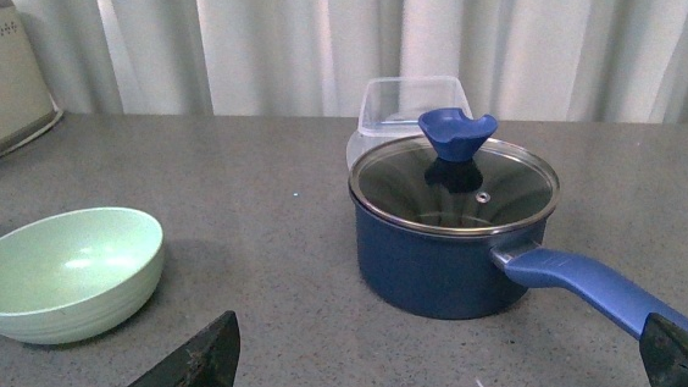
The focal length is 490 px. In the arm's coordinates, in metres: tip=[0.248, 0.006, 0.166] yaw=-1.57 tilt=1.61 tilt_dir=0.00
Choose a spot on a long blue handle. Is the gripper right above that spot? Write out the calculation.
Long blue handle: pixel (622, 300)
Going straight down, the gripper lands: below the picture
Error right in the picture ≈ 0.109 m
Error up in the picture ≈ 0.122 m
Picture right, in the arm's axes = (cos(yaw), sin(yaw)) = (cos(-1.57), sin(-1.57)) = (0.001, -1.000)
Picture up, in the arm's axes = (-sin(yaw), cos(yaw)) = (1.000, 0.001)
Move = error right * picture right + error up * picture up = 0.109 * (0.001, -1.000) + 0.122 * (1.000, 0.001) = (0.122, -0.109) m
New position = tip + move = (0.248, 0.006) + (0.122, -0.109) = (0.370, -0.103) m
Distance to move = sqrt(0.122^2 + (-0.109)^2) = 0.164 m
Lined up (within 0.02 m)? 0.164 >= 0.02, so no
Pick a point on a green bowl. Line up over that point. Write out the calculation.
Green bowl: pixel (79, 270)
Going straight down, the gripper lands: below the picture
Error right in the picture ≈ -0.276 m
Error up in the picture ≈ 0.260 m
Picture right, in the arm's axes = (cos(yaw), sin(yaw)) = (cos(-1.57), sin(-1.57)) = (0.001, -1.000)
Picture up, in the arm's axes = (-sin(yaw), cos(yaw)) = (1.000, 0.001)
Move = error right * picture right + error up * picture up = -0.276 * (0.001, -1.000) + 0.260 * (1.000, 0.001) = (0.260, 0.276) m
New position = tip + move = (0.248, 0.006) + (0.260, 0.276) = (0.508, 0.282) m
Distance to move = sqrt(0.260^2 + 0.276^2) = 0.379 m
Lined up already (within 0.02 m)? 0.379 >= 0.02, so no
